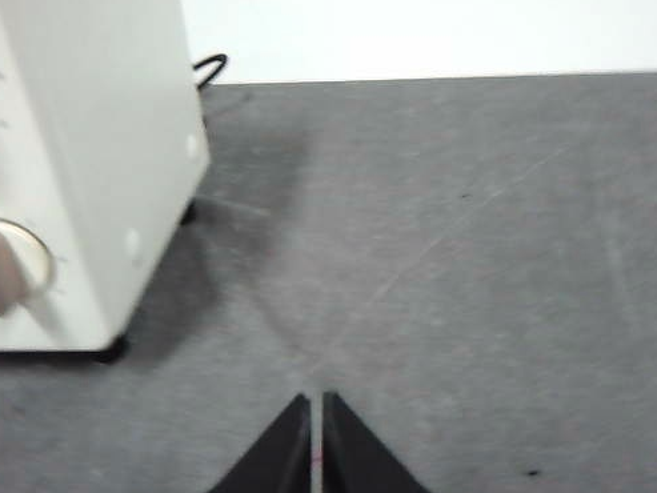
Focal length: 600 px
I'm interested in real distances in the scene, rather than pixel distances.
Q1. What's the straight distance from the spot at pixel (79, 12) over to the spot at pixel (260, 144)?
A1. 0.300 m

Q2. From where this photo was taken, how far away is the spot at pixel (79, 12)?
A2. 0.245 m

Q3. Who's farther from the camera here, the spot at pixel (485, 483) or the spot at pixel (260, 144)?
A3. The spot at pixel (260, 144)

Q4. The spot at pixel (81, 173) vs the spot at pixel (156, 45): is the first one farther from the camera? True or false?
A4. False

Q5. Checking: how far is the spot at pixel (243, 177) from my camera right now?
A5. 0.484 m

